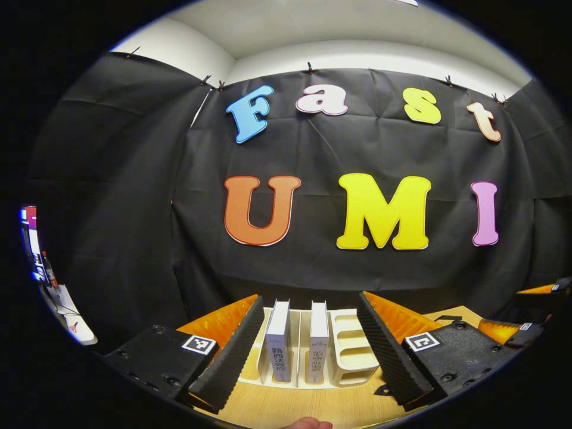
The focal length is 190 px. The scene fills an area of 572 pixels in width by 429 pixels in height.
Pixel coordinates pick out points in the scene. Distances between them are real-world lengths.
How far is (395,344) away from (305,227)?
532mm

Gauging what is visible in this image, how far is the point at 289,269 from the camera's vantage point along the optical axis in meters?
0.596

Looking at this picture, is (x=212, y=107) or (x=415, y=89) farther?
(x=212, y=107)

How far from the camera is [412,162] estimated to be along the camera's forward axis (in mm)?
517

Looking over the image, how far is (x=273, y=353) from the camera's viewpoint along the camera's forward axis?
0.240 meters

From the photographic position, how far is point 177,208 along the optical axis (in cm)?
67.2

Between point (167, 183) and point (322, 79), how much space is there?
833 mm

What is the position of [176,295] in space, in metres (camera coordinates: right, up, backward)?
(-0.478, -0.376, -0.632)

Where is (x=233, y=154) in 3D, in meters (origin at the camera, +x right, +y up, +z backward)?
(-0.203, 0.257, -0.665)

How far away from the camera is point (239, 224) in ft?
2.076

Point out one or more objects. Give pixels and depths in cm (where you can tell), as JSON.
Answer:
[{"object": "rack", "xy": [353, 351], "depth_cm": 25.5}, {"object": "table", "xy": [314, 406]}]

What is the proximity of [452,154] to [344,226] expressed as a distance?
54.3cm

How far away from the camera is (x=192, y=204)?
66.5cm

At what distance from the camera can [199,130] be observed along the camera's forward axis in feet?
2.288

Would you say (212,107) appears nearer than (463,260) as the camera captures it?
No

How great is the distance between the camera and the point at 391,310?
99 mm

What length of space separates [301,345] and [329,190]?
1.727ft
